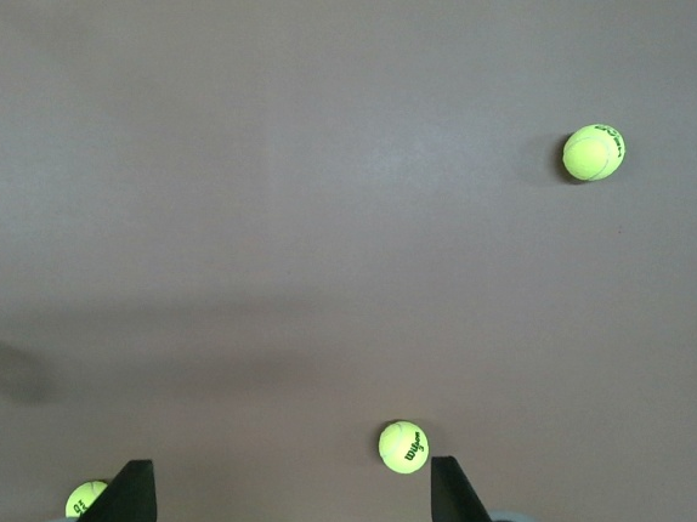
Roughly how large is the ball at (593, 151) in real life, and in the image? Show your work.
Physical size: about 6.5 cm
Edges: (574, 133), (613, 171)
Size in the image = sqrt((613 - 574)^2 + (171 - 133)^2) = 54 px
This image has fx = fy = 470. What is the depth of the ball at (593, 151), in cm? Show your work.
Depth = focal length * physical size / size in the image = 470 * 6.5 / 54 = 56.6 cm
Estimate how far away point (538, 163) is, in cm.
60.9
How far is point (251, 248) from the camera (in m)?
0.644
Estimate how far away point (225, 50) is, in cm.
59.9
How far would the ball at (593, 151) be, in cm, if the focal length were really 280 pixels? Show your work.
Depth = focal length * physical size / size in the image = 280 * 6.5 / 54 = 33.7 cm
